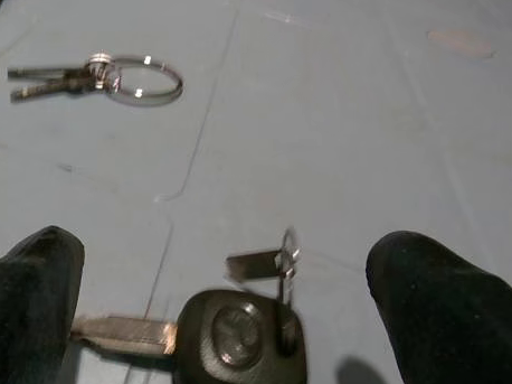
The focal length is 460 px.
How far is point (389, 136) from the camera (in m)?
0.23
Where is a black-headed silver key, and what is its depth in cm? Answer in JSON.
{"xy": [235, 367], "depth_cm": 11.2}
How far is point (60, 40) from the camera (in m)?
0.25
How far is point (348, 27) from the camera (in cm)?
33.3
